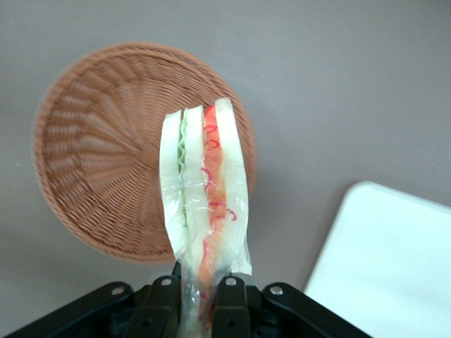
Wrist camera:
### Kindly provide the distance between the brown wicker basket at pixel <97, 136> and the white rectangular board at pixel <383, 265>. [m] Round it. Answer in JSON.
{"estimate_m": 0.49}

